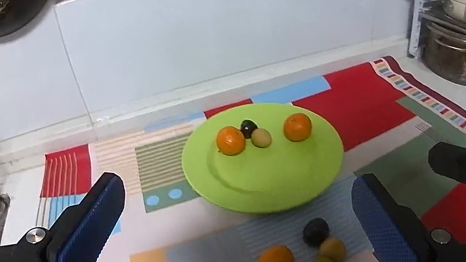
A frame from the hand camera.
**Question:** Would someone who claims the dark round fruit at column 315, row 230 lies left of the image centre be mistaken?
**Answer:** yes

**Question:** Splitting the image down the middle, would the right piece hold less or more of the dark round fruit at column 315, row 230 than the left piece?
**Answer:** more

